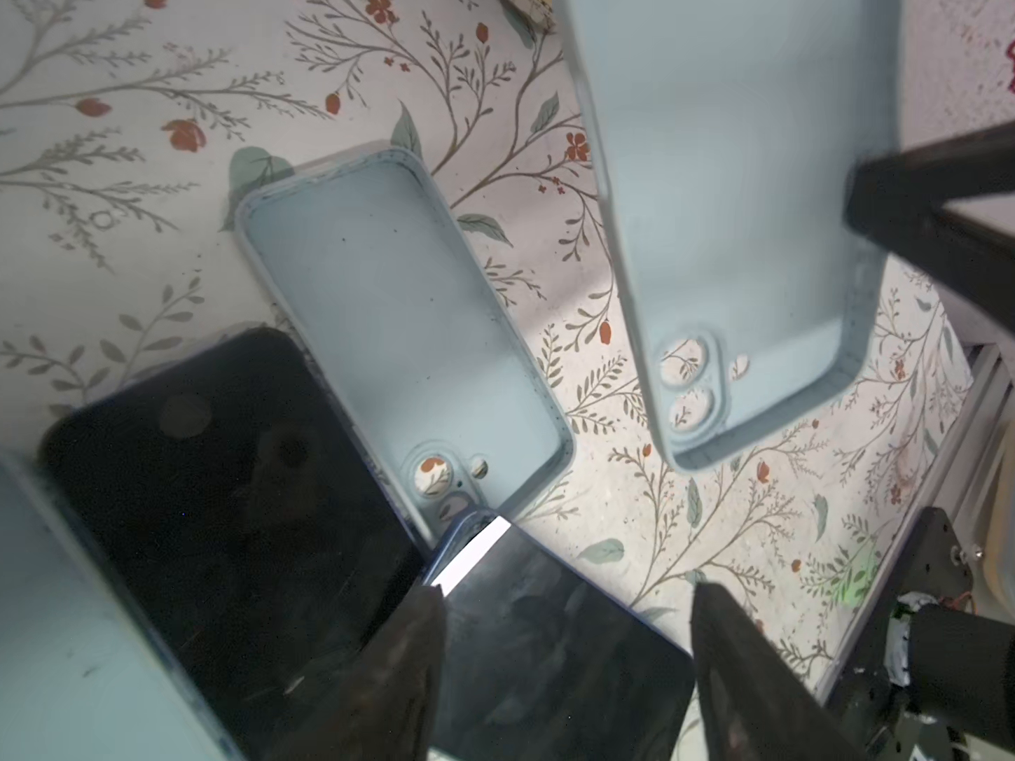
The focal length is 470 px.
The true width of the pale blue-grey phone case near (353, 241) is 7 cm.
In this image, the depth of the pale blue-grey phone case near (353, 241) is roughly 18 cm.
